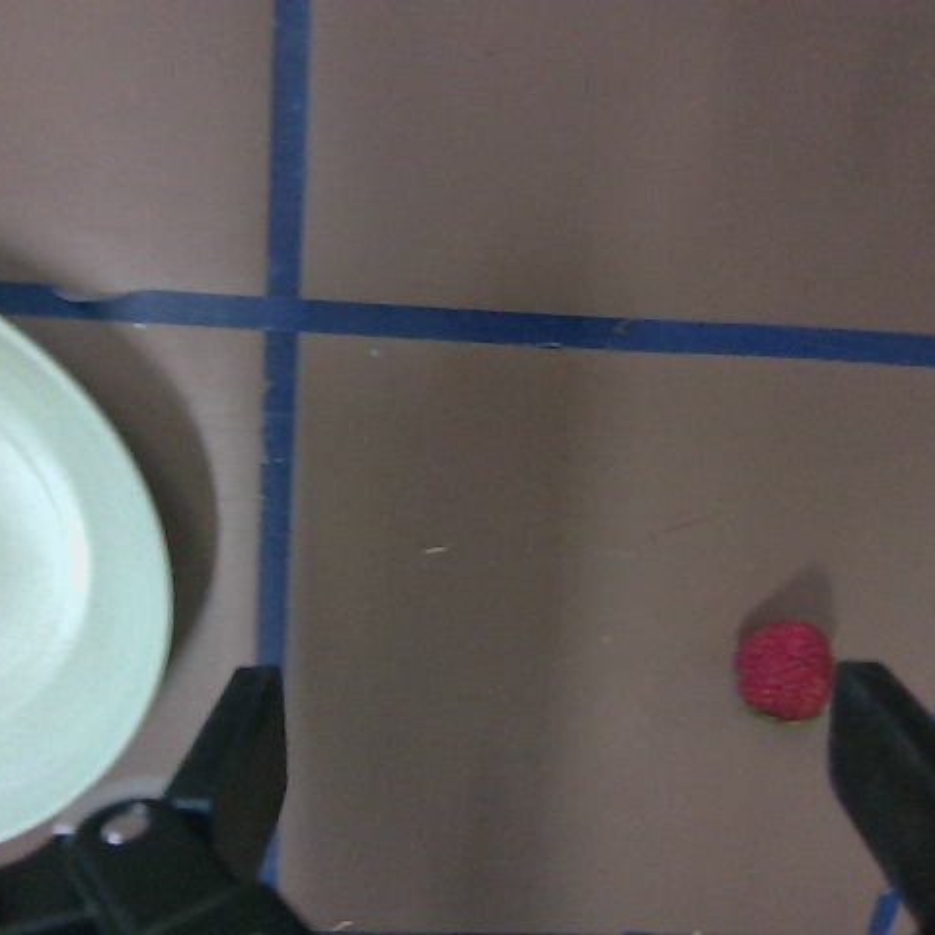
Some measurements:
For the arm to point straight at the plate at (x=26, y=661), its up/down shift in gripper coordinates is 5.0cm down.
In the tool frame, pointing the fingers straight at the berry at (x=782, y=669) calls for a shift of 7.9cm right and 5.3cm down.
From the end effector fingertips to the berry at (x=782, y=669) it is 15.8cm.
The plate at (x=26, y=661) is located 20.6cm from the end effector's fingertips.
